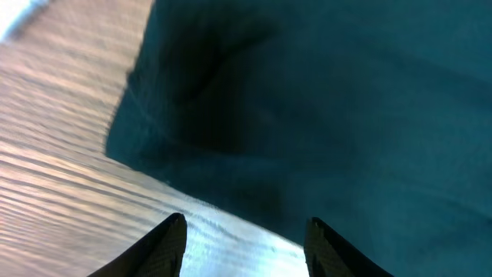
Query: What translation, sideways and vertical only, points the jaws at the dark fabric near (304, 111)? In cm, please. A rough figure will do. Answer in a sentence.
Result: Adjust 3cm right and 3cm up.
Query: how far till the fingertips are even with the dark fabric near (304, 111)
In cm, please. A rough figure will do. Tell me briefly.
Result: Approx. 5cm.
